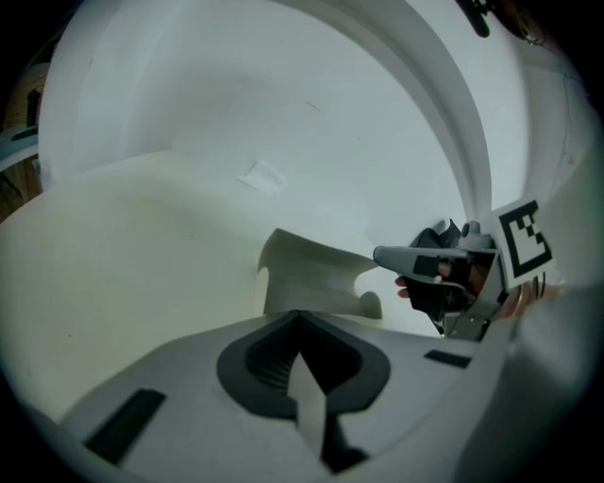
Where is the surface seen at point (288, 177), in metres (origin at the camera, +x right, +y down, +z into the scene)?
(-0.043, -0.203, 0.429)

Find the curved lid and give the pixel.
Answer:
(308,281)

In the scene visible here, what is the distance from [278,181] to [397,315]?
0.472 meters

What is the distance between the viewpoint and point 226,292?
0.116m

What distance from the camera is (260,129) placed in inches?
13.06

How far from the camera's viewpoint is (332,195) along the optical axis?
0.493 metres

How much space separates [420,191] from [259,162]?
70.1cm

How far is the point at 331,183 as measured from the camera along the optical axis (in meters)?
0.465

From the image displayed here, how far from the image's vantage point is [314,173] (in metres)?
0.435

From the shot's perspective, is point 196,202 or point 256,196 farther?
point 256,196

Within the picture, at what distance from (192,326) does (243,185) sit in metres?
0.340

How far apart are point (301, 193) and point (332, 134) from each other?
21.5 centimetres

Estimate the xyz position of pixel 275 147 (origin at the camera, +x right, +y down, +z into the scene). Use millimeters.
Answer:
(-78, -275, 369)

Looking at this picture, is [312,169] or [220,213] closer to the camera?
[220,213]

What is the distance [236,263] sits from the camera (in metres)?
0.149

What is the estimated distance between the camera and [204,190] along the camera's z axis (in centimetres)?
22.7

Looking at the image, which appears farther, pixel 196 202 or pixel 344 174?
pixel 344 174

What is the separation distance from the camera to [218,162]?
359 mm
